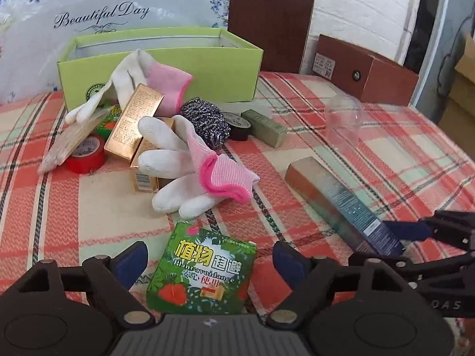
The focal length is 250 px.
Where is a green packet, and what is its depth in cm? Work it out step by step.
Location: (204, 270)
Edges: (158, 262), (248, 286)
Size in the image = √((248 − 158)² + (286 − 262)²) = 93 px
Physical size ≈ 6.0 cm
Distance = focal length × physical size ÷ size in the image = 250 × 6.0 ÷ 93 = 16.1 cm
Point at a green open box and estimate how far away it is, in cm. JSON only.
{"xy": [221, 72], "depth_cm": 32.2}
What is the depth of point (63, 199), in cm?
20.7
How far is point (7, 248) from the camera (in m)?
0.158
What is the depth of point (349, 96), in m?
0.473
